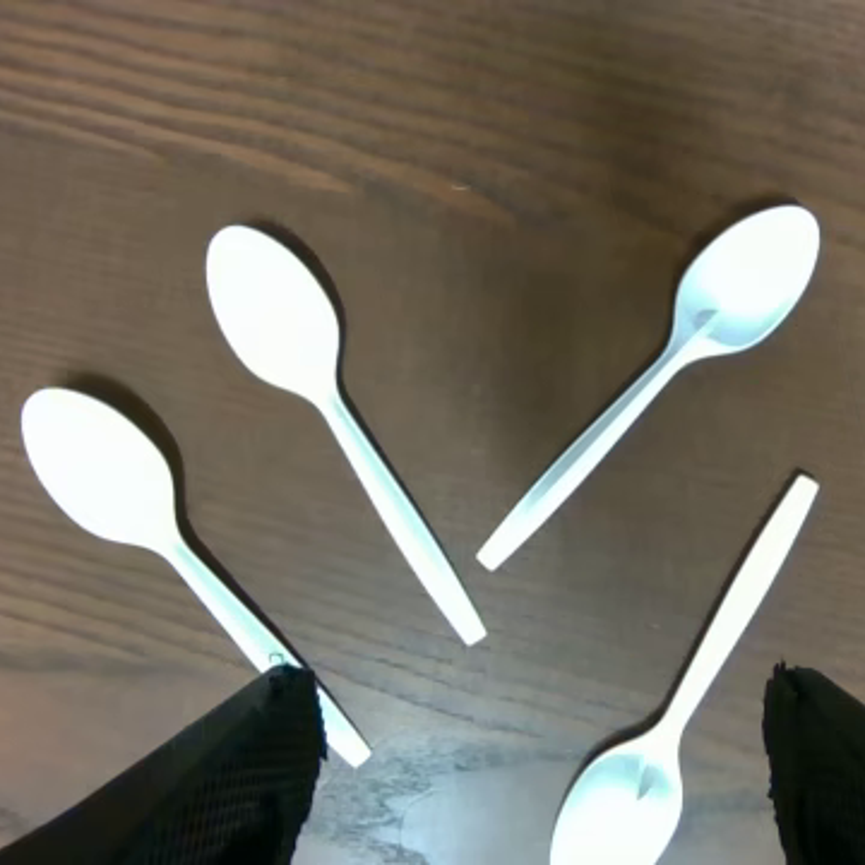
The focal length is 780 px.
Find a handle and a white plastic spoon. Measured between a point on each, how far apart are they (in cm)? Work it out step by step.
Handle: pixel (392, 503), depth ≈ 27.7 cm
White plastic spoon: pixel (750, 272), depth ≈ 27.7 cm
Offset across the image ≈ 15.1 cm
Depth offset = 27.7 - 27.7 = 0.0 cm
Total distance = √(offset across the image² + depth offset²) = √(15.1² + 0.0²) = 15.1 cm
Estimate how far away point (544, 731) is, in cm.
27.1
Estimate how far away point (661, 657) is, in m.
0.27
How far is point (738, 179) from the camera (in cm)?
29.3
